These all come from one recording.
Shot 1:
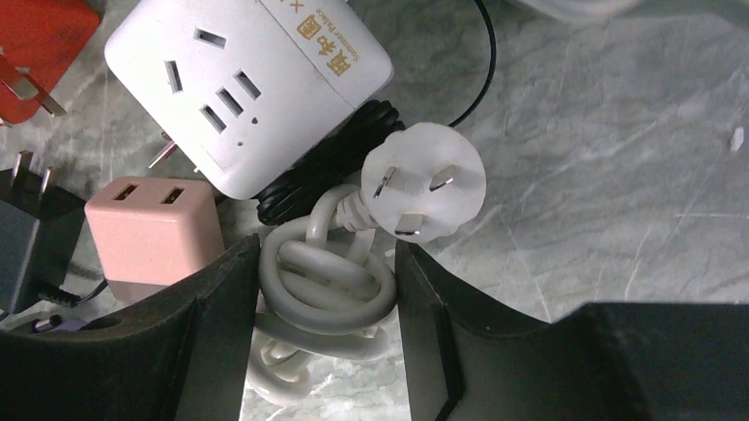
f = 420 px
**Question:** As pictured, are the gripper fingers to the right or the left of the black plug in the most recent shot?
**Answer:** right

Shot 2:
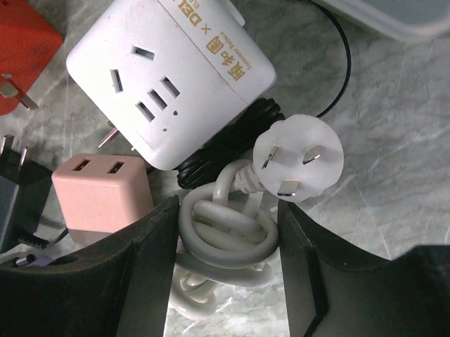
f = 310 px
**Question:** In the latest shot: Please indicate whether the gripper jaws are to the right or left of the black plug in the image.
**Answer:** right

